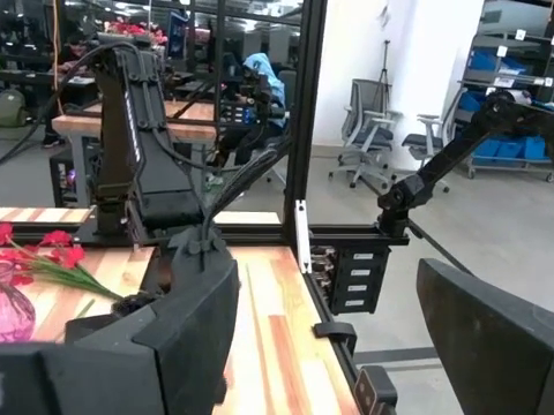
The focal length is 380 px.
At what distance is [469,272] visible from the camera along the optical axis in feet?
8.201

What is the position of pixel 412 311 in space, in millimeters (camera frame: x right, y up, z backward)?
(765, -589, -2055)

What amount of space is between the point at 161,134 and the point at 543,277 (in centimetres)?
295.8

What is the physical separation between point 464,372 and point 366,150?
3.995 m

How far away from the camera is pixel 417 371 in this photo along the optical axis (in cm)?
163.4

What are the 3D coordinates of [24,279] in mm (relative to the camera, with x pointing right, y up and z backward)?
(-404, -116, -616)

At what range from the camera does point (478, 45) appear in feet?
14.649

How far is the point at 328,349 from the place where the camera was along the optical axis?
1.716 ft

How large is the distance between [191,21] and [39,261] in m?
3.164

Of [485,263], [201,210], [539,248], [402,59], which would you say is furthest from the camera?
[402,59]

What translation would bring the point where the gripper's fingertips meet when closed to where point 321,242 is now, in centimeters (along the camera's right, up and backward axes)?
(8.3, -5.8, -71.3)

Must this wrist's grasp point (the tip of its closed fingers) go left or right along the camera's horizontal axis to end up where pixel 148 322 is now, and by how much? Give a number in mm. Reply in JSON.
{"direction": "left", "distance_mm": 39}

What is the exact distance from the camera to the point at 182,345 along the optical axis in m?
0.067

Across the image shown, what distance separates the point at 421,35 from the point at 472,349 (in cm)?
482.2

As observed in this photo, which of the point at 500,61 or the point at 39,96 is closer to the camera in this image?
the point at 39,96

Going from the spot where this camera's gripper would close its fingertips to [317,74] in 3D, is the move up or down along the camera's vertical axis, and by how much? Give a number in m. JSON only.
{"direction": "up", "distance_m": 0.266}

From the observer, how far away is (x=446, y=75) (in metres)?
4.234

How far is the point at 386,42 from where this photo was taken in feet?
14.591

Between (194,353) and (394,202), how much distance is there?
800mm

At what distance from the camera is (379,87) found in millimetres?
4393

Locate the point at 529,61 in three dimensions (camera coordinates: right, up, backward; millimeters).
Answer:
(3242, 1878, -4597)

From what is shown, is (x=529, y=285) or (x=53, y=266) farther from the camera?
(x=529, y=285)

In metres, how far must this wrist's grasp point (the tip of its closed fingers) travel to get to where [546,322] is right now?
0.055

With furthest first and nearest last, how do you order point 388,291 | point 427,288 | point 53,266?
1. point 388,291
2. point 53,266
3. point 427,288

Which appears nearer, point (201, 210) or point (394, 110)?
point (201, 210)

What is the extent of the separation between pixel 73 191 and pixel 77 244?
194.7cm

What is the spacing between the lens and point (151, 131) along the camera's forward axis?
43.9 cm
